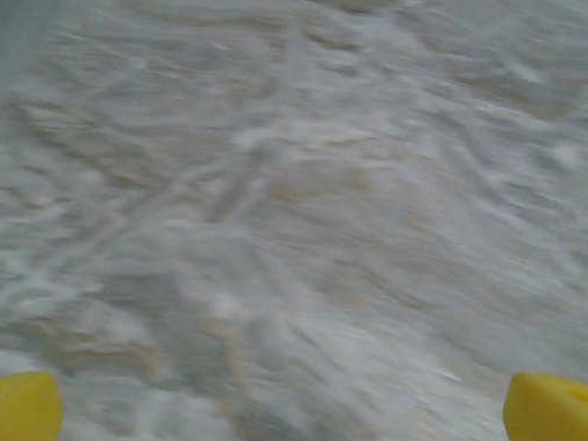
Which has the larger distance to the camera, the surface at column 383, row 27 or the surface at column 92, row 417? -> the surface at column 383, row 27
Which has the larger distance to the camera, the surface at column 217, row 418 or the surface at column 349, row 248? -> the surface at column 349, row 248
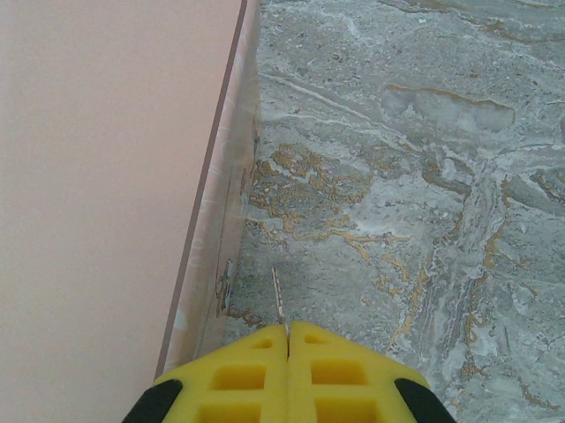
Which has the larger distance to the camera, the surface at column 390, row 338 or the surface at column 157, row 385? -> the surface at column 390, row 338
Which has the larger distance to the camera, the surface at column 130, row 318 or the surface at column 278, row 107? -> the surface at column 278, row 107
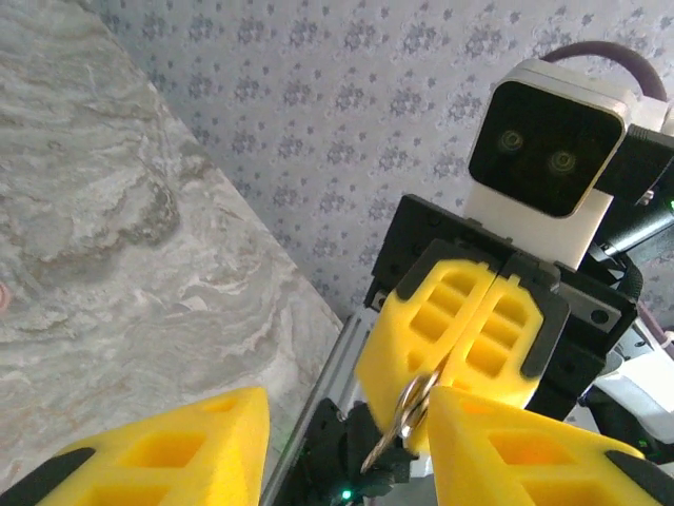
Which has the larger distance to the camera, the surface at column 48, row 428 or the surface at column 605, row 460? -> the surface at column 48, row 428
Which has the larger distance to the camera, the surface at column 367, row 323 or the surface at column 244, row 241? -> the surface at column 367, row 323
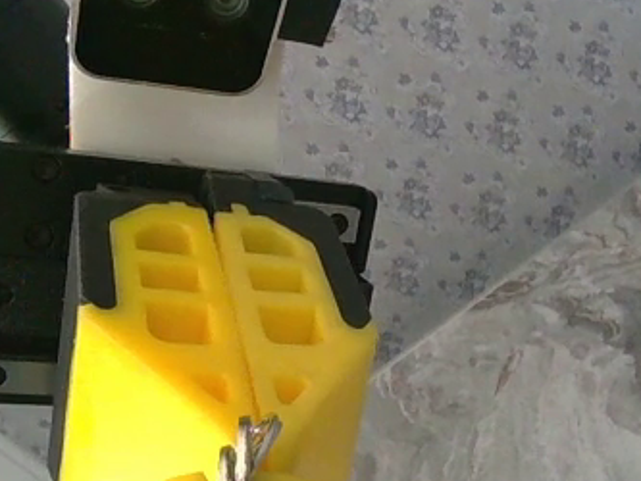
Which has the larger distance to the camera, the surface at column 514, row 172 or the surface at column 256, row 312? -> the surface at column 514, row 172
Which has the larger distance to the camera, the surface at column 172, row 295 or the surface at column 549, row 331? -> the surface at column 549, row 331
